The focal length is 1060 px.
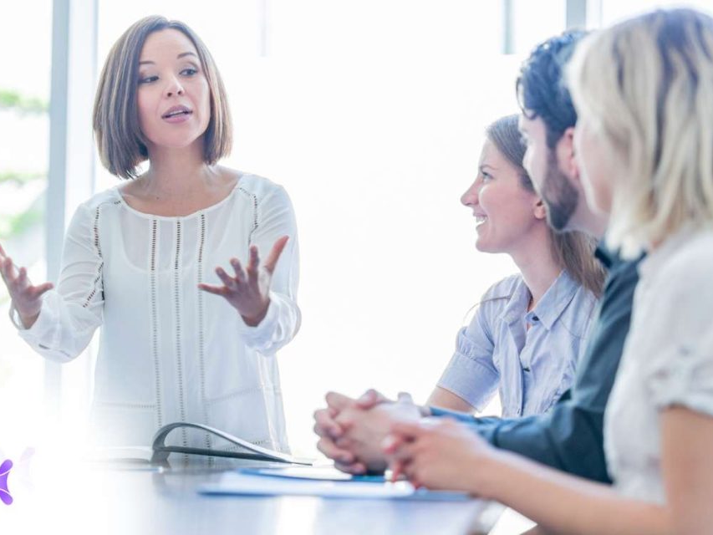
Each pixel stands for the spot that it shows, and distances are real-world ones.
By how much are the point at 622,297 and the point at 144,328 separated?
3.93ft

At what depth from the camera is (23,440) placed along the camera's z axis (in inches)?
150

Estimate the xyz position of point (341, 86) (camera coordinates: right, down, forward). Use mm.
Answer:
(-51, -620, 3644)

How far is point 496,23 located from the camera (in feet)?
11.6

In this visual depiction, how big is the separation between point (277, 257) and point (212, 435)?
408 mm

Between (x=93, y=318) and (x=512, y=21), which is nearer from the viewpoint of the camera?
(x=93, y=318)

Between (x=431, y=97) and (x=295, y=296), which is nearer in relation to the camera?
(x=295, y=296)

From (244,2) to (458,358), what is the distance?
1.98 metres

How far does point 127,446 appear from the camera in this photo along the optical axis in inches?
83.4

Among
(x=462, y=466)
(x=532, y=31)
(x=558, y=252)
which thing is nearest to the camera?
(x=462, y=466)

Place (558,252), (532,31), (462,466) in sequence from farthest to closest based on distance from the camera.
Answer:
(532,31), (558,252), (462,466)

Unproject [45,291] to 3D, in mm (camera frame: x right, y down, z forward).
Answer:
(-593, 45, 2039)

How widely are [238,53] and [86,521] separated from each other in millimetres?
2831

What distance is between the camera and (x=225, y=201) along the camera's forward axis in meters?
2.38

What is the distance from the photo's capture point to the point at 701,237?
40.2 inches

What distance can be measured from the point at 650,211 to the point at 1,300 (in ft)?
13.3

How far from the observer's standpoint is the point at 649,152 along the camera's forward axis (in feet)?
3.43

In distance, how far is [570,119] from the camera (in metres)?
1.55

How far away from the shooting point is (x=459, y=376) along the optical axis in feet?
7.75

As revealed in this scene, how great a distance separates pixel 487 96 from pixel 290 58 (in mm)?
725

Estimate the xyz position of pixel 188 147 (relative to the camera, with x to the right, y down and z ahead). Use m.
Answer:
(-0.39, -0.28, 2.46)

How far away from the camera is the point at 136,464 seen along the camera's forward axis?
5.68 ft

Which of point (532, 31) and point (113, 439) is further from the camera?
point (532, 31)
